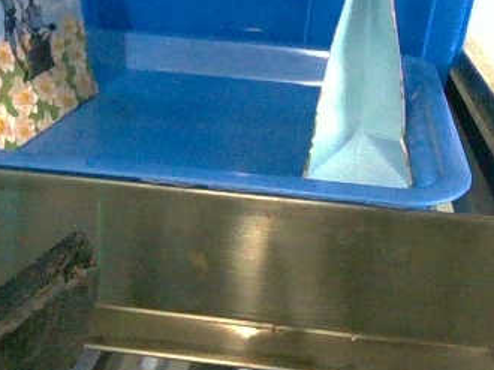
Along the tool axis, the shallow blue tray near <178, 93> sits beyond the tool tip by thirty-three centimetres.
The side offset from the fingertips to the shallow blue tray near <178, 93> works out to ten centimetres to the left.
